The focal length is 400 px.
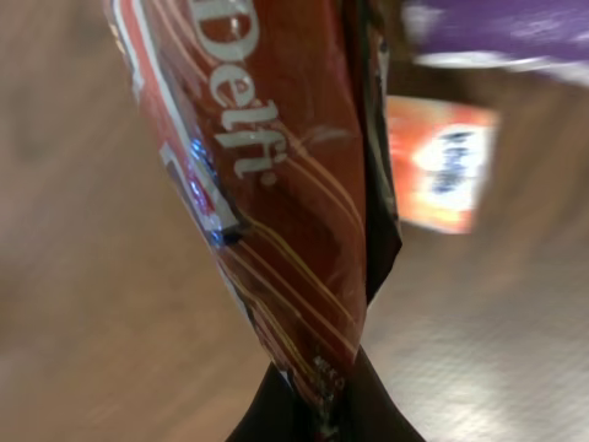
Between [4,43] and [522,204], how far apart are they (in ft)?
1.10

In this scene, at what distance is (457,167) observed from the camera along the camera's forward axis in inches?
6.16

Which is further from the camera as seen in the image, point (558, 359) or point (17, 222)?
point (17, 222)

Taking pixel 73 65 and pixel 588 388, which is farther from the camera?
pixel 73 65

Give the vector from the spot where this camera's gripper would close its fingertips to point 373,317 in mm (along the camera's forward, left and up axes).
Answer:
(113, -38, -16)

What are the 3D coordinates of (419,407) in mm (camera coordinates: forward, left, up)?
(206, -66, -98)

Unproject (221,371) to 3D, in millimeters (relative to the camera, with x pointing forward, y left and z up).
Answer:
(249, 45, -93)

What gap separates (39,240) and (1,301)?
0.235ft

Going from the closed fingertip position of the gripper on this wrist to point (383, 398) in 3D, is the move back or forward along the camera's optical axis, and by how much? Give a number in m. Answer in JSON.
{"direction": "back", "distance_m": 0.033}

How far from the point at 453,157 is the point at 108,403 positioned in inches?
11.23

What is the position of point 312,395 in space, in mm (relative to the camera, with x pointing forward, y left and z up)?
(62, -3, -27)

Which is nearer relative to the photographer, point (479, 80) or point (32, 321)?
point (479, 80)

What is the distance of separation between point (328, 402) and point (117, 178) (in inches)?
9.23

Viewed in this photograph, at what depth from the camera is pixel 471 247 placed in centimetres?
18.5

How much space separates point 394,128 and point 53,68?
0.23m

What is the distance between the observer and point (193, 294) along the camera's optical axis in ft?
0.81

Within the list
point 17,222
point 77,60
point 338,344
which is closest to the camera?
point 338,344

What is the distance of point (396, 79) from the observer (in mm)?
186

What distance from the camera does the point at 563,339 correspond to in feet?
0.57

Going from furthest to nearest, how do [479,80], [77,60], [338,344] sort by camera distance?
[77,60], [479,80], [338,344]

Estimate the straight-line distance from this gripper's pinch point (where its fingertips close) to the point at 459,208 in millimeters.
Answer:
104

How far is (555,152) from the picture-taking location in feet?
0.55

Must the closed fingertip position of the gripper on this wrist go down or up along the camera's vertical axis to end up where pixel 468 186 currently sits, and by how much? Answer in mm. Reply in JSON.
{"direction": "up", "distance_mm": 49}

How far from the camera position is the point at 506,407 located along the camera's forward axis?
189 millimetres

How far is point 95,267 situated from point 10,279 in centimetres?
8.8

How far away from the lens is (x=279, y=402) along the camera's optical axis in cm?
6.2

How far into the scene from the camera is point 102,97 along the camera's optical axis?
0.25m
